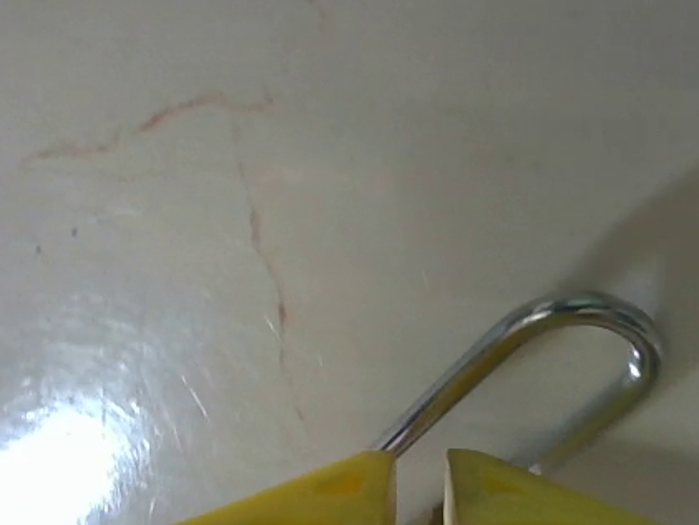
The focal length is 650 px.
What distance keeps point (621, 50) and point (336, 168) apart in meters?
0.038

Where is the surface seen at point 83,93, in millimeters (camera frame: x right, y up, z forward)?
(-37, 24, 94)

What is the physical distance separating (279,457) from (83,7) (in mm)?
84

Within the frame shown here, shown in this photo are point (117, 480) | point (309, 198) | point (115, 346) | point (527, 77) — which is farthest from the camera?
point (117, 480)

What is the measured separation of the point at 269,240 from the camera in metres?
0.097

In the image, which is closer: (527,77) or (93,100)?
(527,77)

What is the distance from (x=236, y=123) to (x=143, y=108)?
1.4 cm

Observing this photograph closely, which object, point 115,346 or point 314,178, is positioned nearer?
point 314,178

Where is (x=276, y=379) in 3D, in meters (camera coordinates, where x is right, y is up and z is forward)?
(-0.012, -0.020, 0.115)

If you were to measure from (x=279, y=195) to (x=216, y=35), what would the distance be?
0.022 metres

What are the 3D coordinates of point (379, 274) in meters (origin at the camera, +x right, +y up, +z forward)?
(0.004, -0.002, 0.093)

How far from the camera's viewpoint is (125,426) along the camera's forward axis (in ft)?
0.461

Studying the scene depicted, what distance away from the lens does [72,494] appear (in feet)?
0.549

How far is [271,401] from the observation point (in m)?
0.118

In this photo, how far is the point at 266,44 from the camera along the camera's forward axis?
0.080 m

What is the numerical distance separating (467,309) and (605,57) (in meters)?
0.039

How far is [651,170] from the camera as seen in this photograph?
0.071 meters

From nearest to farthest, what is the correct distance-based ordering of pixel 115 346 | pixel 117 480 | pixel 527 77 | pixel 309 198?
pixel 527 77 → pixel 309 198 → pixel 115 346 → pixel 117 480

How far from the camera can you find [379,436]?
113mm

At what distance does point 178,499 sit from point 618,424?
0.101 meters

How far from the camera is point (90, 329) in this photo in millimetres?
125

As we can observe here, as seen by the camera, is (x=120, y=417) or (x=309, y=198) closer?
(x=309, y=198)

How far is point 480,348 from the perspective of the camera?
0.094 metres
